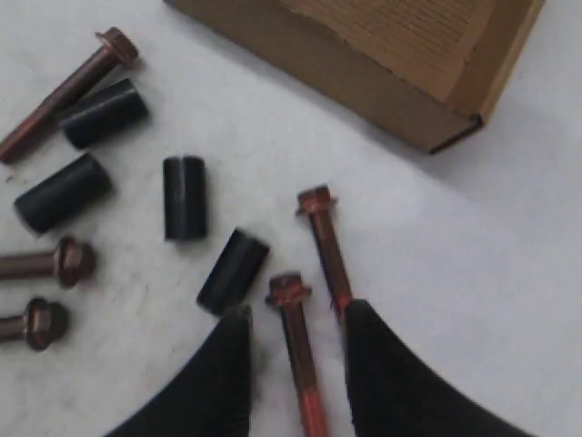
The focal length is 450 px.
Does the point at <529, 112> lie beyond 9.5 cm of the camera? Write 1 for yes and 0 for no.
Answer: 1
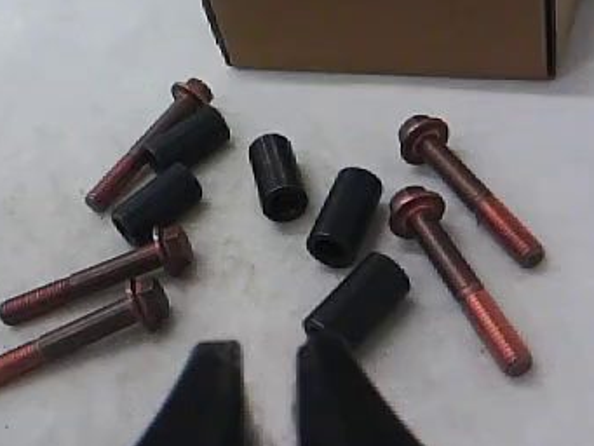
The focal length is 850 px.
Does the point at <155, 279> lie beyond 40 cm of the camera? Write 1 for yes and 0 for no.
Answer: 0
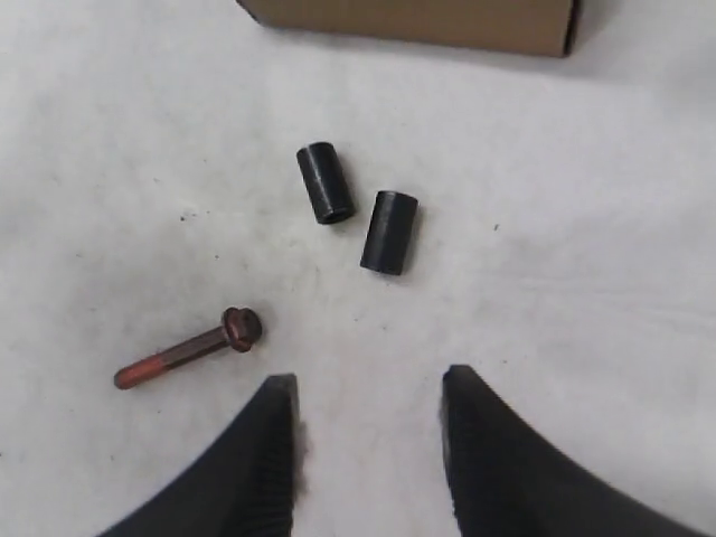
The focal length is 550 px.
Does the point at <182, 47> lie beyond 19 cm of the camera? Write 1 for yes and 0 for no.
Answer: 1
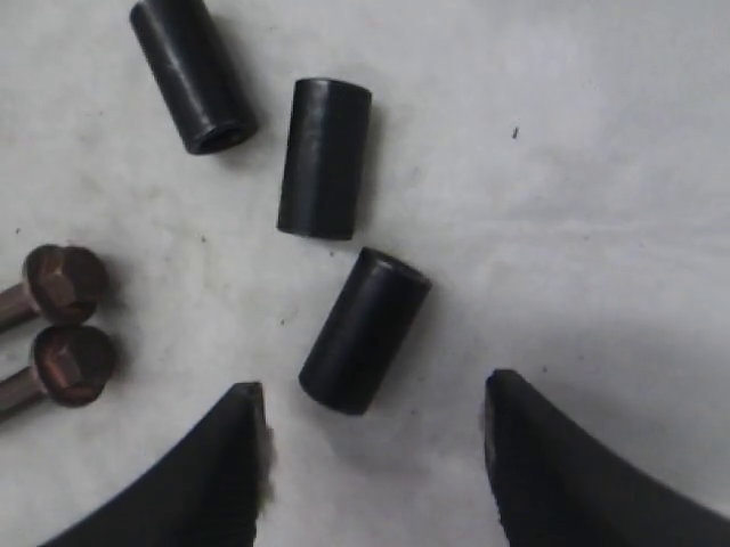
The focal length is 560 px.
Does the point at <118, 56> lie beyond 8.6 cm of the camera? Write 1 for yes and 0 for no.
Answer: 1
